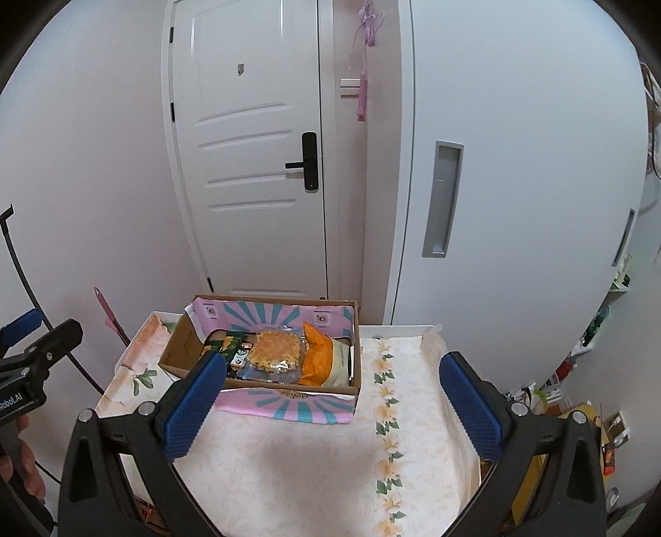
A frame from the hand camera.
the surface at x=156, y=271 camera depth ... 106.9 centimeters
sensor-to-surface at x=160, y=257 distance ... 109.5 centimeters
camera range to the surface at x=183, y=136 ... 97.2 centimeters
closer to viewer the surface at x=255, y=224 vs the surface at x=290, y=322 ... the surface at x=290, y=322
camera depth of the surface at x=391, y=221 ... 42.9 centimeters
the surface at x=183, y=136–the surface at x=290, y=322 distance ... 117.3 centimeters
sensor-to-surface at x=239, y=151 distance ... 103.9 centimeters
